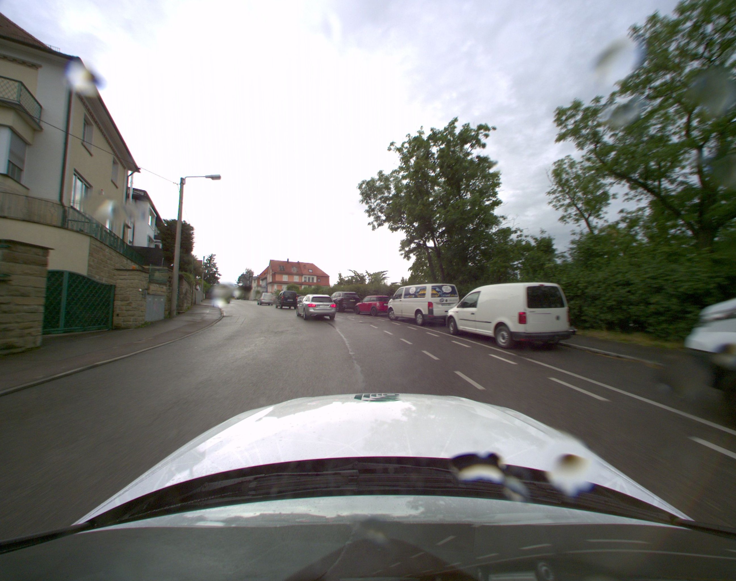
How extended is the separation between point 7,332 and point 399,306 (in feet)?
43.4

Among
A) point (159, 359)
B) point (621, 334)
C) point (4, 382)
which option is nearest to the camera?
point (4, 382)

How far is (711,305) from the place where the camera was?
3.29 m

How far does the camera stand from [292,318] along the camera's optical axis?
17376 mm

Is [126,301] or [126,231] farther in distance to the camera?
[126,231]

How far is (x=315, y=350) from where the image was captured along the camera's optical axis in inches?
297

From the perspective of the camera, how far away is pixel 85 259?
12.8 meters

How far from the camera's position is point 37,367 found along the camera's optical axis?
19.4 feet

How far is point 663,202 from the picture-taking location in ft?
47.8

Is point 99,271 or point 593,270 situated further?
point 99,271

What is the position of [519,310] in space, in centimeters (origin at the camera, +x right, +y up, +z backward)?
(379, -55, -715)

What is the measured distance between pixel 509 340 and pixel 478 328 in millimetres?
1345

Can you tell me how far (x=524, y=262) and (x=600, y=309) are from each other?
4.42 meters

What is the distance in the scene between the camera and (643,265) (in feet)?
28.9

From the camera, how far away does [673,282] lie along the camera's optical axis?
730cm

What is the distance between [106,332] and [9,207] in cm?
728

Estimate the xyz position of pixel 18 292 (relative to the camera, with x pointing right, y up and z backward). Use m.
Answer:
(-8.95, -0.09, -6.95)

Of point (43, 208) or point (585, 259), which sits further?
point (43, 208)

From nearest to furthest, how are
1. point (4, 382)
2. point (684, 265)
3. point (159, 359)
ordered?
1. point (4, 382)
2. point (159, 359)
3. point (684, 265)

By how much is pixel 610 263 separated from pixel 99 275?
23.1m

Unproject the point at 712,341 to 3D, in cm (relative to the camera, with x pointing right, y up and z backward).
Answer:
(392, -61, -319)

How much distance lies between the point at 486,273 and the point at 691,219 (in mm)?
11035

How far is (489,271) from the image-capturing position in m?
16.7
